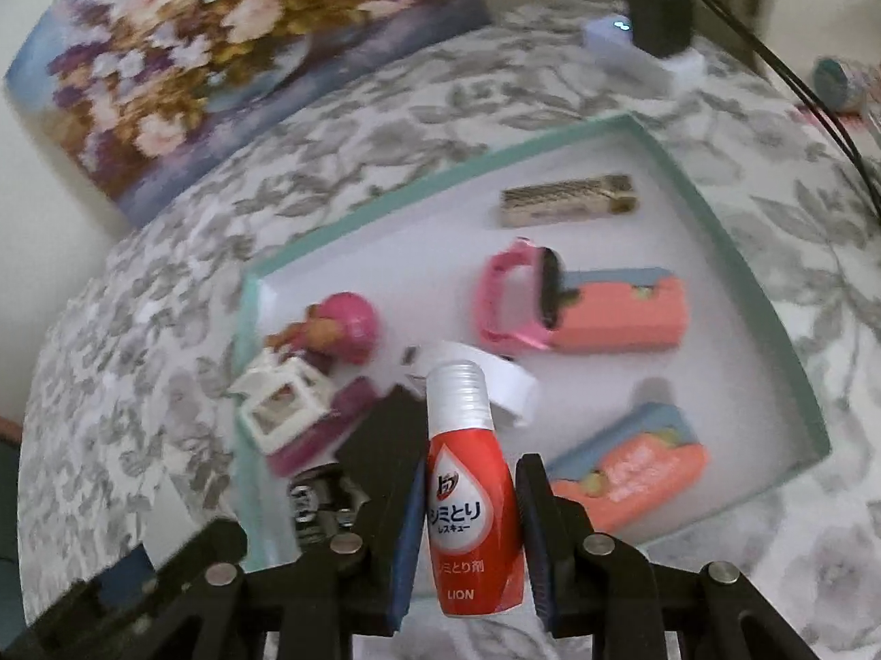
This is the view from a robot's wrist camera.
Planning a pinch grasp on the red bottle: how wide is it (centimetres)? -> around 2.3 centimeters
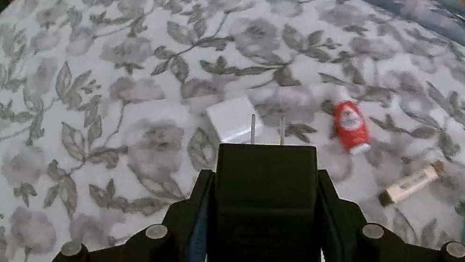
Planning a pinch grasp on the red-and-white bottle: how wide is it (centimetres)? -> around 3.0 centimeters
